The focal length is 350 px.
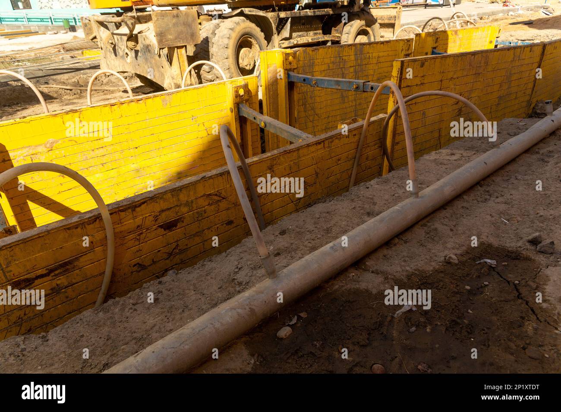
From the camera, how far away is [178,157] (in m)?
5.21

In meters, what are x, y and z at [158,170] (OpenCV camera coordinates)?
(-1.78, -0.52, 5.07)

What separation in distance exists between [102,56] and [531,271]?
10142 mm

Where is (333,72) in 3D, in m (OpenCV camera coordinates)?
(0.99, -2.50, 6.52)

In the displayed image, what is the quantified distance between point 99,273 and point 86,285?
138mm

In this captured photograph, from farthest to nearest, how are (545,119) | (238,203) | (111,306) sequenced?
(545,119), (238,203), (111,306)

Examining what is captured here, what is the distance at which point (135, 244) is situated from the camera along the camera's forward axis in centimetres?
295

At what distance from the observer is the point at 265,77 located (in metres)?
5.54

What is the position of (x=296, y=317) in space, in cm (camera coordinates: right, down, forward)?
(11, 77, 241)

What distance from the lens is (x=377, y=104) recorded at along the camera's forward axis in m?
7.97

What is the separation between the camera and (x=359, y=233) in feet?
9.25

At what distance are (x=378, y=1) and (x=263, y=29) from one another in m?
27.9

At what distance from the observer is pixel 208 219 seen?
3.31 m

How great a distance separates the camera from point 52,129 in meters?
4.17

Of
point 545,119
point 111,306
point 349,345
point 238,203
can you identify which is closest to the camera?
point 349,345

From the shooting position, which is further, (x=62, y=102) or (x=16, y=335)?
(x=62, y=102)

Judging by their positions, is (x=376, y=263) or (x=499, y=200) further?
(x=499, y=200)

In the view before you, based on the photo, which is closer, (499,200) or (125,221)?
(125,221)

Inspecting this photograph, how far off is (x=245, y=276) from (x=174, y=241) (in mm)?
774

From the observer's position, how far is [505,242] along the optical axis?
3109 mm

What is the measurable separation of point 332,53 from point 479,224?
14.1 ft

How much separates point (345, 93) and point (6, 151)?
5596 mm

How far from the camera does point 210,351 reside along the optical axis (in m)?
2.03
